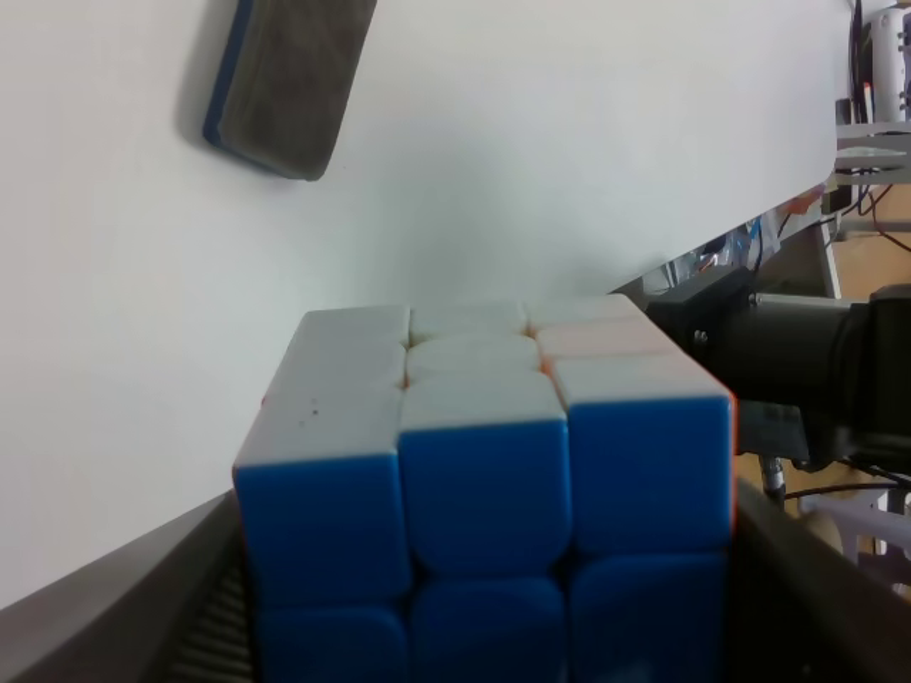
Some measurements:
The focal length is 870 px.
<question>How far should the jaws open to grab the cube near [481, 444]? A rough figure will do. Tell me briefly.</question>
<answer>Around 19 mm, I'd say.</answer>
